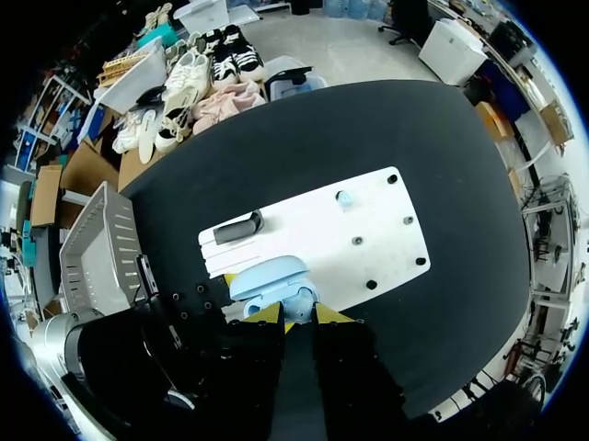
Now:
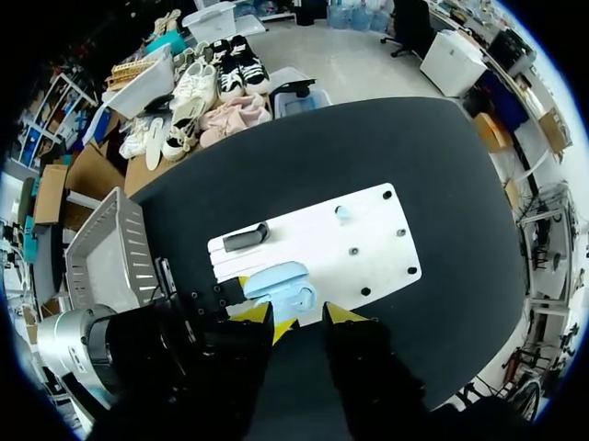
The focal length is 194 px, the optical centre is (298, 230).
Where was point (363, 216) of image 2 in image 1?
[366, 202]
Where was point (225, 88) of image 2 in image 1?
[218, 76]
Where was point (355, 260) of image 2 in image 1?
[359, 250]
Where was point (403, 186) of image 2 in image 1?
[408, 170]
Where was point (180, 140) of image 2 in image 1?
[173, 130]
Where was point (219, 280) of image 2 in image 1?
[211, 276]
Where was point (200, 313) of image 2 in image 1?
[183, 317]
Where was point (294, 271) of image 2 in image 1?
[291, 268]
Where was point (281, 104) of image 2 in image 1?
[277, 92]
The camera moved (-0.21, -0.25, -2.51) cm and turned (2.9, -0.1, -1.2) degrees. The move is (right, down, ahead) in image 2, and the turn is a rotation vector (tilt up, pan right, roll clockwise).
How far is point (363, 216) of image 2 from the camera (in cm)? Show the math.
Same point in image 1: (366, 202)
Lens distortion: small
With the camera's turn undone = (366, 202) rotated by (-2.9, 0.1, 1.2) degrees = (366, 213)
Disparity in x = 366 - 363 = 3 px, too small to triangulate
Depth ≈ 26.9 cm
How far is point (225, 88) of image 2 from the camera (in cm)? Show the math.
Same point in image 1: (218, 76)
Lens distortion: too large to triangulate
Depth ≈ 55.2 cm
